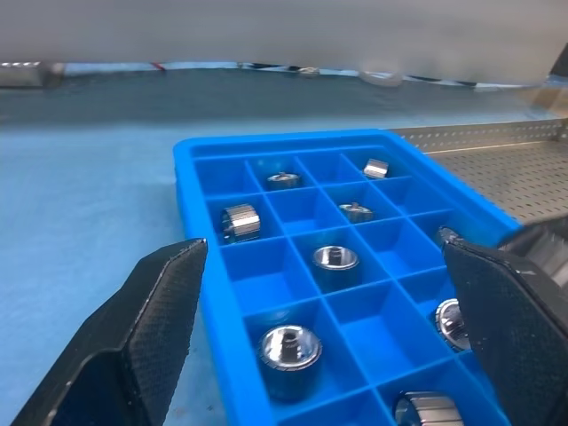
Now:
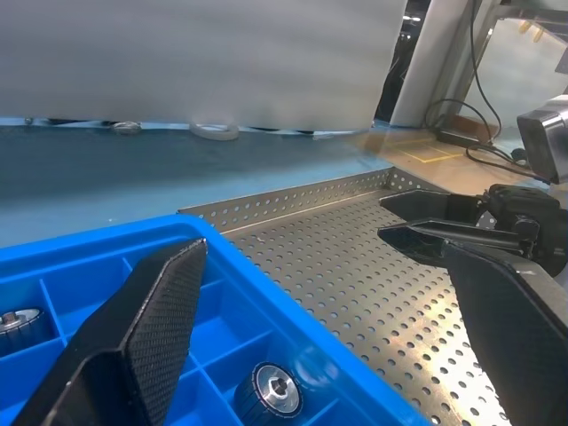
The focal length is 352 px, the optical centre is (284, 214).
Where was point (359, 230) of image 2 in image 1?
[521, 170]
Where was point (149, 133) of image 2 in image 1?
[326, 78]
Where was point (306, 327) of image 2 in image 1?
[483, 206]
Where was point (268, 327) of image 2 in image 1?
[450, 206]
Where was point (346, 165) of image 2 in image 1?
[510, 116]
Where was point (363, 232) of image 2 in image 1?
[525, 172]
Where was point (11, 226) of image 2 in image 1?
[250, 133]
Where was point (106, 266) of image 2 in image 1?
[331, 155]
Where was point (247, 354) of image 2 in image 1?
[433, 220]
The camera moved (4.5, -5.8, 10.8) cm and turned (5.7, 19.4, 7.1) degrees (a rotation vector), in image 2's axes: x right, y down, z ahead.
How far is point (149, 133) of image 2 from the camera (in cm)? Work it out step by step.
In image 1: (326, 78)
Lens distortion: small
With the camera's turn undone = (326, 78) rotated by (-5.7, -19.4, -7.1) degrees = (191, 118)
Parallax in x = 191 − 149 = 42 px
Pixels from centre = 191 − 284 = -93 px
Depth = (focal length × move right − pixels from centre × move ahead) ÷ parallax = (352 × 4.5 − (-93) × 10.8) ÷ 42 = (1584 − (-1004.4)) ÷ 42 = 2588.4 ÷ 42 = 61.6 cm
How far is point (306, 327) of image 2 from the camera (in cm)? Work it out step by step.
In image 1: (483, 206)
Lens distortion: small
With the camera's turn undone = (483, 206) rotated by (-5.7, -19.4, -7.1) degrees = (347, 225)
Parallax in y = 225 − 327 = -102 px
Pixels from centre = 225 − 214 = 11 px
Depth = (focal length × move down − pixels from centre × move ahead) ÷ parallax = (352 × (-5.8) − 11 × 10.8) ÷ (-102) = (-2041.6 − 118.8) ÷ (-102) = -2160.4 ÷ (-102) = 21.2 cm
